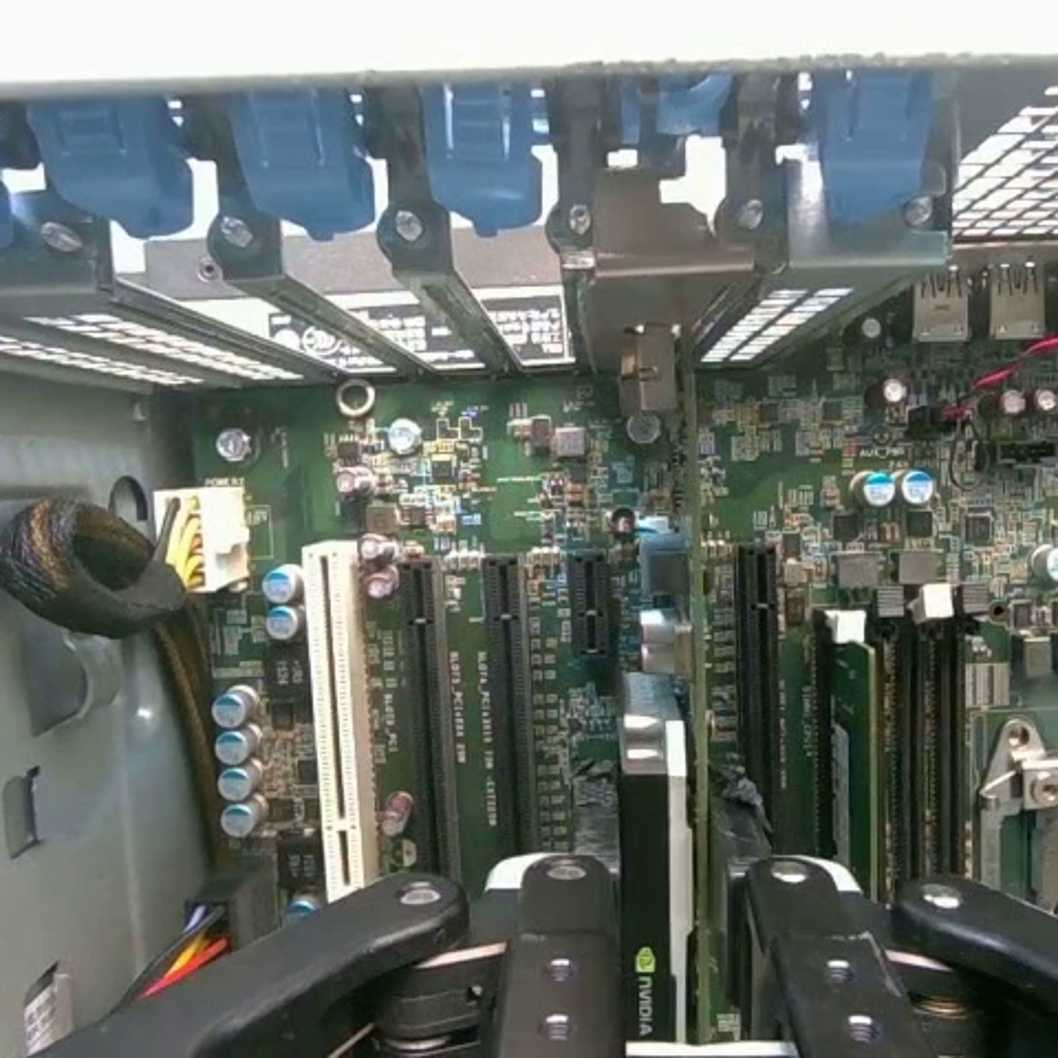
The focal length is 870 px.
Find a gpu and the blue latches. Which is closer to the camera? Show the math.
Gpu: pixel (657, 882), depth ~ 14.5 cm
Blue latches: pixel (481, 144), depth ~ 9.0 cm
Depths: 9.0 < 14.5
Answer: blue latches
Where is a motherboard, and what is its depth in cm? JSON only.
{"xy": [955, 571], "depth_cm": 21.9}
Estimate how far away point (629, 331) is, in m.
0.147
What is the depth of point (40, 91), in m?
0.064
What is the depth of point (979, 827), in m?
0.223
